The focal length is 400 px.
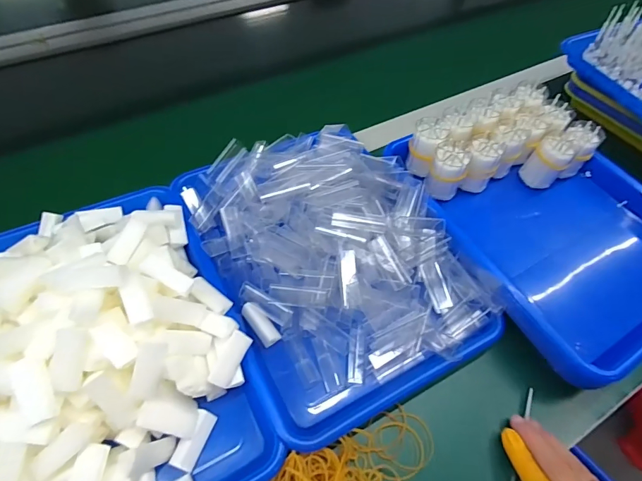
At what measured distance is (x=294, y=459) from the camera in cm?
31.6

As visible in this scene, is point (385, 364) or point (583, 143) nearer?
point (385, 364)

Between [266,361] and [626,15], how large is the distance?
69.0 cm

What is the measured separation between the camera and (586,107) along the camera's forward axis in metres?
0.64

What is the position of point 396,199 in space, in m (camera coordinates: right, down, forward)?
(0.081, -0.043, 0.425)

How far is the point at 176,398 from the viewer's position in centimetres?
33.2

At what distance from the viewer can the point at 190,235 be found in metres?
0.42

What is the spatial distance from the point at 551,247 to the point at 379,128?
28.5 centimetres

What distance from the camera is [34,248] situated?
356mm

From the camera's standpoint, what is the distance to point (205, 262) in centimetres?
40.8

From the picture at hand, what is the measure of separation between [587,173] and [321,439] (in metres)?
0.47

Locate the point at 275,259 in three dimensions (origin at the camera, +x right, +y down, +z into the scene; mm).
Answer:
(-46, 20, 406)

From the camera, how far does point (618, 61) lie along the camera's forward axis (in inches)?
22.31

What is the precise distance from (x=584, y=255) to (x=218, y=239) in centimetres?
46.8

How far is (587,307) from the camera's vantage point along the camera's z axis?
478mm

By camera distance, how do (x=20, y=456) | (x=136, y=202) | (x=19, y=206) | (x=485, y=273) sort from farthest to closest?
(x=19, y=206) → (x=136, y=202) → (x=485, y=273) → (x=20, y=456)

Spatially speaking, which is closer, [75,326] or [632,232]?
[75,326]

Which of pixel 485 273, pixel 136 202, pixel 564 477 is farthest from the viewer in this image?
pixel 136 202

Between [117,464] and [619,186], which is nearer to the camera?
[117,464]

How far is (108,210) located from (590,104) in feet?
2.32

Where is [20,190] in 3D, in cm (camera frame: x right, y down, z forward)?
(-98.9, -16.6, 131.4)

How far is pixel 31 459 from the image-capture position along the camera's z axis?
27.8 centimetres

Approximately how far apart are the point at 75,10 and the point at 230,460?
1.72 metres
